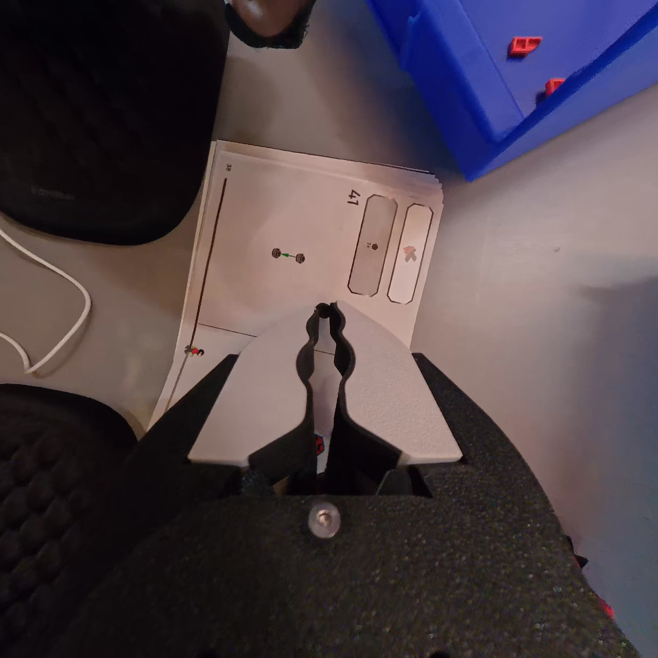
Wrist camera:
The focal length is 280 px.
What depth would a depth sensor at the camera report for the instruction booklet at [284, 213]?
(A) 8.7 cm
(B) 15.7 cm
(B)
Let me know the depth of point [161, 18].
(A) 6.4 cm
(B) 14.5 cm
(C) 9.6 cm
(B)
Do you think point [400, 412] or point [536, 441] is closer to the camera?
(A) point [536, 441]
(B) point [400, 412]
(B)
